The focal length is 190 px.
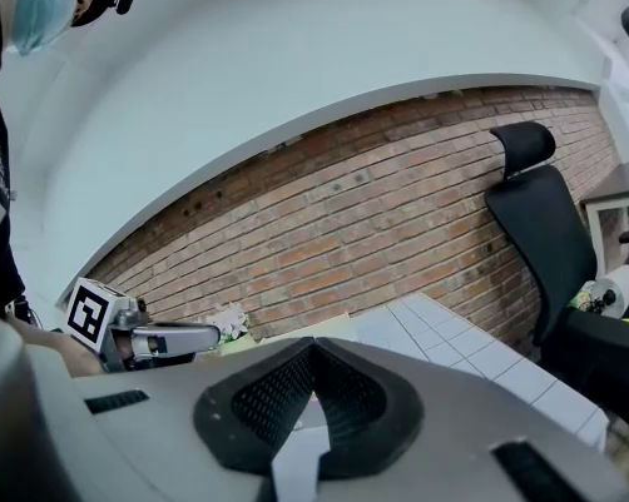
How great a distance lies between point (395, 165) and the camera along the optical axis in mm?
622

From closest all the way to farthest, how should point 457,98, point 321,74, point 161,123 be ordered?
point 321,74 → point 457,98 → point 161,123

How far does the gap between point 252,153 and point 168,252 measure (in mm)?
618

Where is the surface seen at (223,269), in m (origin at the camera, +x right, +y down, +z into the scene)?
(-0.371, 0.078, 0.727)

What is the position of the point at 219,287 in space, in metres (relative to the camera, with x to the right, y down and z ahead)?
(-0.393, 0.153, 0.732)

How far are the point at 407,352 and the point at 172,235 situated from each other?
1005 millimetres

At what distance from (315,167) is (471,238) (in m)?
0.637

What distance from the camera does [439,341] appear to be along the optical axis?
32.0cm

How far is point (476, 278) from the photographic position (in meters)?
0.577

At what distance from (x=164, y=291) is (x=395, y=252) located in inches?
41.60

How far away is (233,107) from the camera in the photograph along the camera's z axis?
56.1cm

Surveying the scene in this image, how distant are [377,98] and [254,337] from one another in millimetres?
1011

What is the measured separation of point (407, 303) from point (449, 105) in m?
0.819

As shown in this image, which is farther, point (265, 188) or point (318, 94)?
point (265, 188)

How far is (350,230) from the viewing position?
650 mm

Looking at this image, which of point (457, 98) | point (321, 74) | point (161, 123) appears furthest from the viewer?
point (161, 123)

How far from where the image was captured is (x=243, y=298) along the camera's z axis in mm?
716

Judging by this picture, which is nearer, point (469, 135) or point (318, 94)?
point (318, 94)

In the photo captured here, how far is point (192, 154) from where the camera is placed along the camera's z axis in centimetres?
59.0

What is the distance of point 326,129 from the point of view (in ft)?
2.147

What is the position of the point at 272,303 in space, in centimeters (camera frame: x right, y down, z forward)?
(-15.9, 20.1, 69.7)

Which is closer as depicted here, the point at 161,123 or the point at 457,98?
the point at 457,98

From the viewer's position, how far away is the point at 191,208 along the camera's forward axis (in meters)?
0.750
